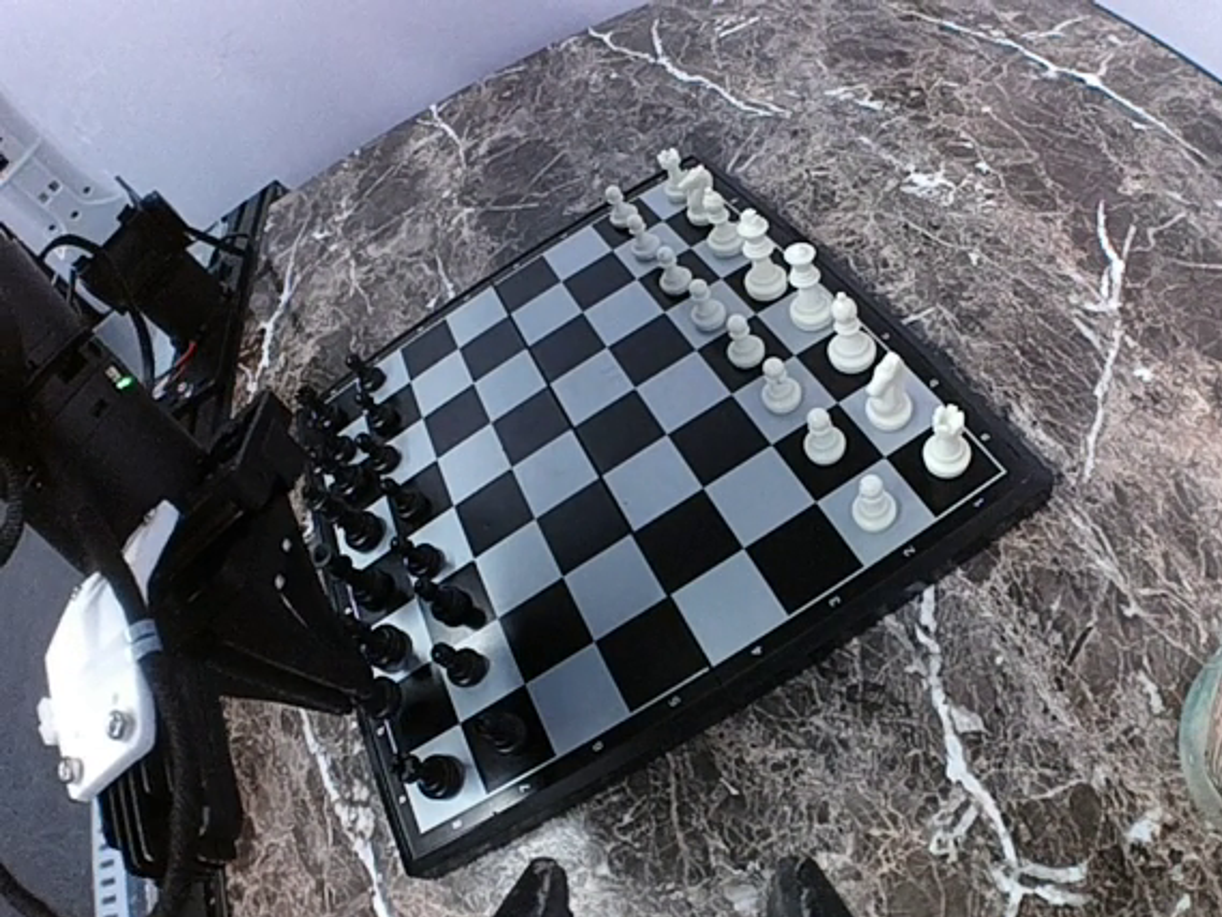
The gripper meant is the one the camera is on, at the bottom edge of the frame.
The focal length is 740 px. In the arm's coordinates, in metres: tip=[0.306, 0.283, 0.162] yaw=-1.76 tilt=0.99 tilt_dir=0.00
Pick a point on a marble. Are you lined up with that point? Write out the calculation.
Marble: at (1124, 252)
Spot straight below the gripper: (799, 890)
Error right in the image ≈ 0.190 m
Error up in the image ≈ 0.254 m
Image right, in the arm's axes = (cos(yaw), sin(yaw)) = (cos(-1.76), sin(-1.76)) = (-0.188, -0.982)
Image up, in the arm's axes = (-sin(yaw), cos(yaw)) = (0.982, -0.188)
Move = error right * image right + error up * image up = 0.190 * (-0.188, -0.982) + 0.254 * (0.982, -0.188) = (0.214, -0.234) m
New position = tip + move = (0.306, 0.283) + (0.214, -0.234) = (0.520, 0.049) m
Distance to move = sqrt(0.214^2 + (-0.234)^2) = 0.317 m
Lined up (within 0.02 m)? 0.317 >= 0.02, so no
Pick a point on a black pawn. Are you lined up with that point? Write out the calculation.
Black pawn: at (464, 666)
Spot straight below the gripper: (799, 890)
Error right in the image ≈ -0.120 m
Error up in the image ≈ 0.084 m
Image right, in the arm's axes = (cos(yaw), sin(yaw)) = (cos(-1.76), sin(-1.76)) = (-0.188, -0.982)
Image up, in the arm's axes = (-sin(yaw), cos(yaw)) = (0.982, -0.188)
Move = error right * image right + error up * image up = -0.120 * (-0.188, -0.982) + 0.084 * (0.982, -0.188) = (0.105, 0.102) m
New position = tip + move = (0.306, 0.283) + (0.105, 0.102) = (0.411, 0.385) m
Distance to move = sqrt(0.105^2 + 0.102^2) = 0.146 m
Lined up (within 0.02 m)? 0.146 >= 0.02, so no
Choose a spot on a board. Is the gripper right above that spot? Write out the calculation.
Board: at (651, 546)
Spot straight below the gripper: (799, 890)
Error right in the image ≈ -0.046 m
Error up in the image ≈ 0.128 m
Image right, in the arm's axes = (cos(yaw), sin(yaw)) = (cos(-1.76), sin(-1.76)) = (-0.188, -0.982)
Image up, in the arm's axes = (-sin(yaw), cos(yaw)) = (0.982, -0.188)
Move = error right * image right + error up * image up = -0.046 * (-0.188, -0.982) + 0.128 * (0.982, -0.188) = (0.134, 0.021) m
New position = tip + move = (0.306, 0.283) + (0.134, 0.021) = (0.440, 0.304) m
Distance to move = sqrt(0.134^2 + 0.021^2) = 0.136 m
Lined up (within 0.02 m)? 0.136 >= 0.02, so no
